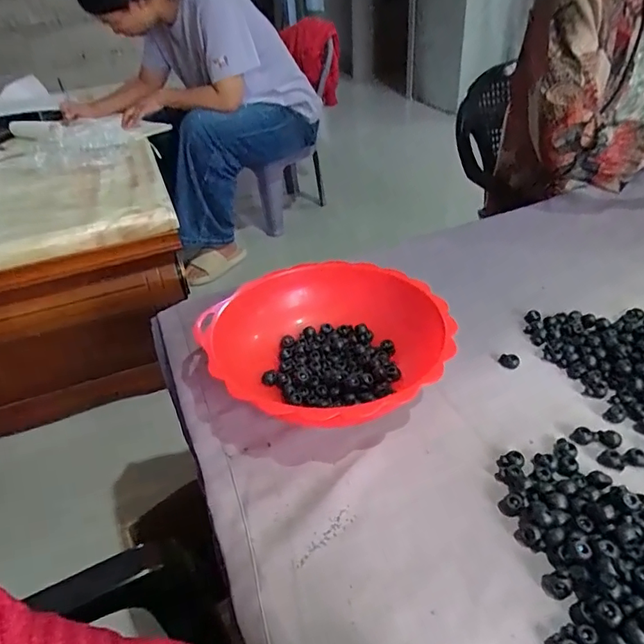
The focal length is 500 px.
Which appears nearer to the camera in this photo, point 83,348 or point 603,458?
point 603,458

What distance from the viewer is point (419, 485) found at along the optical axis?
0.440 meters

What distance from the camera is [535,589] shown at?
367mm

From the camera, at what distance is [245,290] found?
58.2 centimetres

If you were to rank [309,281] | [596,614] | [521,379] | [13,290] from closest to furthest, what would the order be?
[596,614] < [521,379] < [309,281] < [13,290]

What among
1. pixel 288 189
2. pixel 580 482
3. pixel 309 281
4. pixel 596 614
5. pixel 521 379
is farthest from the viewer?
pixel 288 189

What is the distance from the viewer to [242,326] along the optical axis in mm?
527

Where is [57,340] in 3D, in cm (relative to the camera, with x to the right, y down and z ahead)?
(-64.7, 4.4, 121.9)

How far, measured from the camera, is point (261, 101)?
5.787 ft

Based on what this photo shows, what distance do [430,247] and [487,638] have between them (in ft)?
1.983

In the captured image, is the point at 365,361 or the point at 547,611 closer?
the point at 547,611

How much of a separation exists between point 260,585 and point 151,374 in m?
1.005

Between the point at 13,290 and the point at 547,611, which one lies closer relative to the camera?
the point at 547,611

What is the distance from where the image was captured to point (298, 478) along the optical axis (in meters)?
0.448

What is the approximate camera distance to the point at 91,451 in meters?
1.285

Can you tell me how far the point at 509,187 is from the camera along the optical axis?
1075mm

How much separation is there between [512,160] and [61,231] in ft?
3.093

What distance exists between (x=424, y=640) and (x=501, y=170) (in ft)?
3.137

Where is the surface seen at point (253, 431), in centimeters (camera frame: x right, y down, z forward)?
(-6.7, 10.6, 49.4)

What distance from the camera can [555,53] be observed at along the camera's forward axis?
2.566ft

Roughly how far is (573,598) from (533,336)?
29.7cm

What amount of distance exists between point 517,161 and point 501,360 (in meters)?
0.644

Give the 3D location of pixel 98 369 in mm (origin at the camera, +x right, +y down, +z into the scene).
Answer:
(-577, 122, 1289)
